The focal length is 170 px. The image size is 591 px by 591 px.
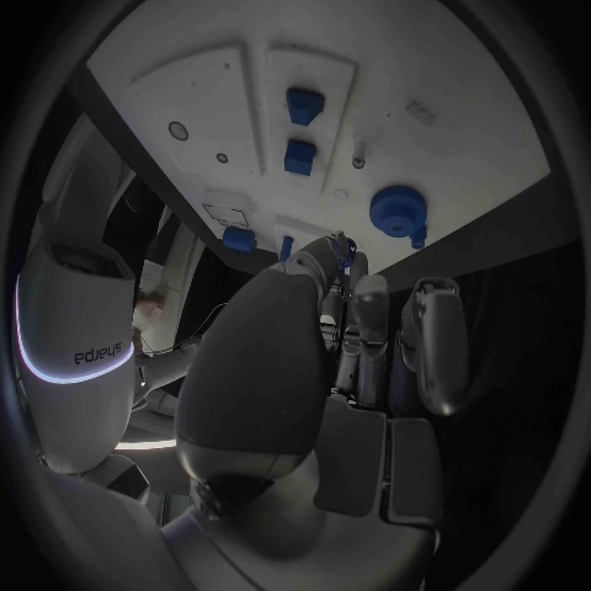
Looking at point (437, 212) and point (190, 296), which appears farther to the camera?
point (190, 296)

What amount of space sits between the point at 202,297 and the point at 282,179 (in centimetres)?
174.7

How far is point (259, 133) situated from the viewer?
0.389 feet

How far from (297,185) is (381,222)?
97mm

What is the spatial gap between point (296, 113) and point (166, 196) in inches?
12.80

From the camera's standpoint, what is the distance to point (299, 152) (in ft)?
0.371

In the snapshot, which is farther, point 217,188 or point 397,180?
point 217,188

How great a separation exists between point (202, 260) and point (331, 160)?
1.886 metres

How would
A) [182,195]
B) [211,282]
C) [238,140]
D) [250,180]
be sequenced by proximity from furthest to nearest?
[211,282] > [182,195] > [250,180] > [238,140]

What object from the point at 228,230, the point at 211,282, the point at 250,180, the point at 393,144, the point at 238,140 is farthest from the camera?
the point at 211,282

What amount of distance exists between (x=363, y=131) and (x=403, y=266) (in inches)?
9.23

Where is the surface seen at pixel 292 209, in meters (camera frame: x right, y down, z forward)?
(-0.008, -0.095, 0.220)

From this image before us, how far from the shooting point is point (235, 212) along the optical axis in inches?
8.60

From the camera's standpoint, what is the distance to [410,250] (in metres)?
0.220

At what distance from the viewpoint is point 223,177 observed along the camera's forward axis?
17.7 cm

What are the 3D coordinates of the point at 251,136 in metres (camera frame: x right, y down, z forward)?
(-0.039, -0.109, 0.115)

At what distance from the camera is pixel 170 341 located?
4.930ft

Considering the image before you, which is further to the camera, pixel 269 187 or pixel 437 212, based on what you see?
pixel 269 187

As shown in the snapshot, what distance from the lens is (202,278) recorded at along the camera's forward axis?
164.2 centimetres

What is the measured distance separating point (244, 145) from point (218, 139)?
2.6cm

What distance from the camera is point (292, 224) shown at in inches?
9.52

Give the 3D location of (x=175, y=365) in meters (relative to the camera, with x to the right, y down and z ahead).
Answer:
(-0.453, 0.204, 0.503)

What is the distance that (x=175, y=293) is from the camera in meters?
1.580
